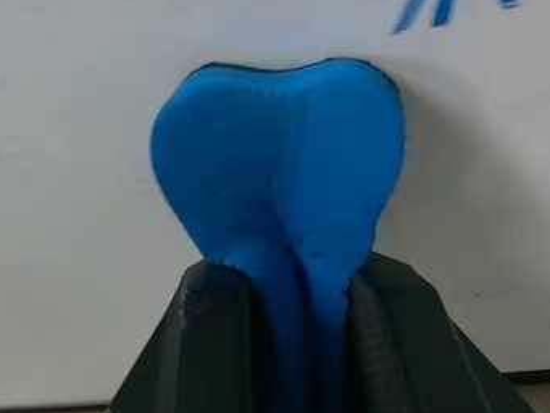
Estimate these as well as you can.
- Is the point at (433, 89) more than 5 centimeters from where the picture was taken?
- yep
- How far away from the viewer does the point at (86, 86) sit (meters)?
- 0.094 meters
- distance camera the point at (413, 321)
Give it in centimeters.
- 7.5 centimeters
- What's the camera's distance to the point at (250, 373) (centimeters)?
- 6.9 centimeters
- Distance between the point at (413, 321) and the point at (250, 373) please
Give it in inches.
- 0.8 inches
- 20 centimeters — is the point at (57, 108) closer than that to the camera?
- yep
